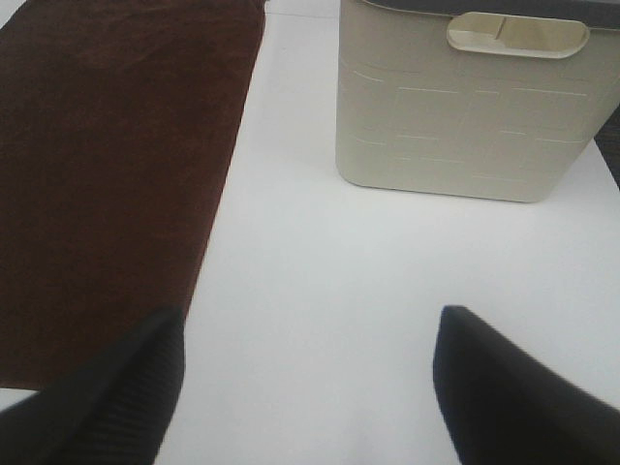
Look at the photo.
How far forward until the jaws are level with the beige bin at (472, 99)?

Roughly 25.8cm.

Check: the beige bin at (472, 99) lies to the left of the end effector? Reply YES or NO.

NO.

